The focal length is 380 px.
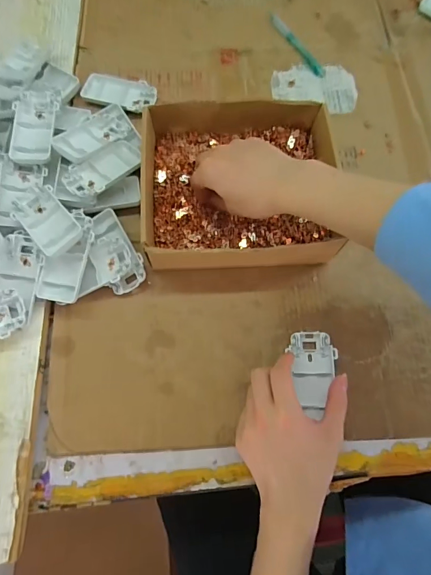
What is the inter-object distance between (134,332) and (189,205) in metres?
0.160

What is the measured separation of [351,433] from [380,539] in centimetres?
21.8

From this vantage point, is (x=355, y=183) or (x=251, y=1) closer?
(x=355, y=183)

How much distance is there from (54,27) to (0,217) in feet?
1.043

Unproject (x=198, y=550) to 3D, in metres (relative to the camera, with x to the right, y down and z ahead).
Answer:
(-0.026, 0.389, 0.555)

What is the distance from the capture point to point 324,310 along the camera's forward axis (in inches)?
16.80

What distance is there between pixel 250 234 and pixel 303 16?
376mm

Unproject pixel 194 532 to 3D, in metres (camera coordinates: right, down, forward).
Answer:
(-0.031, 0.364, 0.558)

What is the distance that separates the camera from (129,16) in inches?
21.89

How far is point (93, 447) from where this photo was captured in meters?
0.378

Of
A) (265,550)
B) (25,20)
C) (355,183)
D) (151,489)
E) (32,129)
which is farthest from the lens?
(25,20)

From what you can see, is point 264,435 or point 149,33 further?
point 149,33

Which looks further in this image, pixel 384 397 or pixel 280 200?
pixel 384 397

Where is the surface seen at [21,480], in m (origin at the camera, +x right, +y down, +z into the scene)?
(-0.182, 0.181, 0.352)

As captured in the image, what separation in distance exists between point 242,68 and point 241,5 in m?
0.123

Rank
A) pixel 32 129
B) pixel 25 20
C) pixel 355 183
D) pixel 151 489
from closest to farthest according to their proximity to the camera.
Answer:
pixel 355 183 → pixel 151 489 → pixel 32 129 → pixel 25 20

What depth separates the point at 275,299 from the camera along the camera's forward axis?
428mm

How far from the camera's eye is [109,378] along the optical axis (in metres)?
0.396

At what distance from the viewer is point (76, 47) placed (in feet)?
1.729

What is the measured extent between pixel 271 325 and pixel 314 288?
69 mm

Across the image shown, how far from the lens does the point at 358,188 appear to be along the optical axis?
0.300m

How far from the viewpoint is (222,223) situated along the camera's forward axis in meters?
0.430

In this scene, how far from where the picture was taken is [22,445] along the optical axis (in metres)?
0.361
